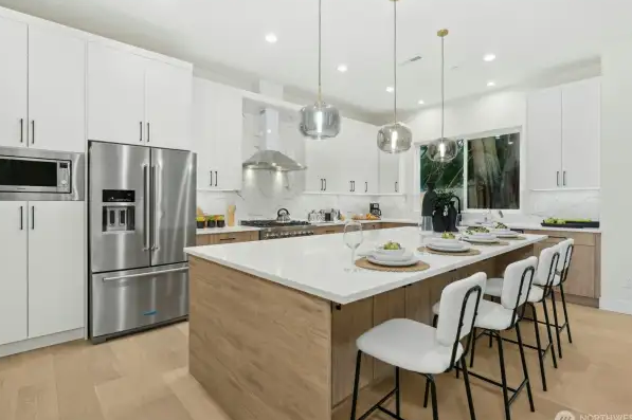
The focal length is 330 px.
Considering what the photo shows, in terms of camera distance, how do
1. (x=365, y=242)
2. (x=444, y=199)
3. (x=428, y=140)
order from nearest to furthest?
(x=365, y=242), (x=444, y=199), (x=428, y=140)

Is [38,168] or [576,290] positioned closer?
[38,168]

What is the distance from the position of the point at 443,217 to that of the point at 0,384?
3.45 metres

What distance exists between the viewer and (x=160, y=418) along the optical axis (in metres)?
1.82

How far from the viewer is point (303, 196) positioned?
5405mm

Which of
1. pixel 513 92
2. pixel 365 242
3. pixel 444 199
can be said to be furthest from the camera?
pixel 513 92

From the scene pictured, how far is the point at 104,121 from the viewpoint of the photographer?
286 centimetres

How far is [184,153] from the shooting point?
3.30 metres

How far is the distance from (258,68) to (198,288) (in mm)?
3119

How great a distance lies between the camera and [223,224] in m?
4.13

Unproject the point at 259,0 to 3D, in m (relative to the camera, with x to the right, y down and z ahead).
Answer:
(-0.48, -1.78, 2.80)

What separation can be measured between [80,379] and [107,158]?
1.72 m

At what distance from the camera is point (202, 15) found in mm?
3012

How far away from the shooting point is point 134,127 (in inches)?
119

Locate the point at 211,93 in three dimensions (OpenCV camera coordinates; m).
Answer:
(-1.24, -1.38, 3.89)

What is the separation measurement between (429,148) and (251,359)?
9.91 ft

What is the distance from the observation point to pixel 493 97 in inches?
199

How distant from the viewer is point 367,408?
190 cm

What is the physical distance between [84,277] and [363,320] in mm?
2413

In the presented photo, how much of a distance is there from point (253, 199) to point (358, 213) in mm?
2380

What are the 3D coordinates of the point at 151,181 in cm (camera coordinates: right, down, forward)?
(-154, -27, 308)

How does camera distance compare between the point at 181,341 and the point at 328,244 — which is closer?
the point at 328,244

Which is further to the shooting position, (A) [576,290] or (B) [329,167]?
(B) [329,167]
